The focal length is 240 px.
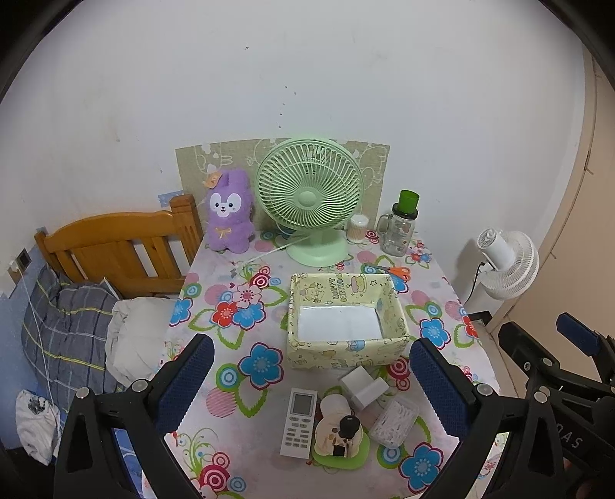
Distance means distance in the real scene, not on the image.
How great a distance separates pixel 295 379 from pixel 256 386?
70 mm

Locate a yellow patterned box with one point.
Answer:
[346,329]

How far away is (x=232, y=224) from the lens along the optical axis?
0.590 m

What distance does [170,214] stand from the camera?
24.06 inches

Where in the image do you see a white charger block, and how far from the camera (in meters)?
(363, 386), 0.359 meters

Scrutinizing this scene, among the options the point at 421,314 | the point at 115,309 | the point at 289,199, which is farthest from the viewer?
the point at 115,309

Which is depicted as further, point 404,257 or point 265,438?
point 404,257

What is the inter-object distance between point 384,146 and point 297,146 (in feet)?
1.071

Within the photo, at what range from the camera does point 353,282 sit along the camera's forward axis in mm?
459

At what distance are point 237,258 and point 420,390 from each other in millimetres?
547

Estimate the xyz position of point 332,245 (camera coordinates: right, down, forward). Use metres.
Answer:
(0.061, -0.062, 0.645)

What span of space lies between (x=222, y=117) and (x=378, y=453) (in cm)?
79.2

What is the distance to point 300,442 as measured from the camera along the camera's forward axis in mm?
289

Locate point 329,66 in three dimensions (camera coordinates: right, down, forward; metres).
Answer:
(0.046, -0.493, 0.416)

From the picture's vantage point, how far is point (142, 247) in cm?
70.2

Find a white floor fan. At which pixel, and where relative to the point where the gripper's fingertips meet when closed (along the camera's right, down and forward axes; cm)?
[507,261], offset (72.3, -6.0, 51.5)

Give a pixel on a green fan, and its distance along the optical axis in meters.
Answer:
(311,200), 0.437 meters

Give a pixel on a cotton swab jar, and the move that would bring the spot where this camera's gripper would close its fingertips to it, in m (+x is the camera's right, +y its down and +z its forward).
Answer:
(357,228), offset (0.134, -0.150, 0.528)

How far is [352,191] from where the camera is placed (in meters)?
0.438

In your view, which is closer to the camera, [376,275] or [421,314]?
[376,275]

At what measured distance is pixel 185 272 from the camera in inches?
31.48

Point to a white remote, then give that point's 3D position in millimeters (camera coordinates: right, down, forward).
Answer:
(299, 422), at (-18, 242, 314)

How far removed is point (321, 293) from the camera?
1.553 feet
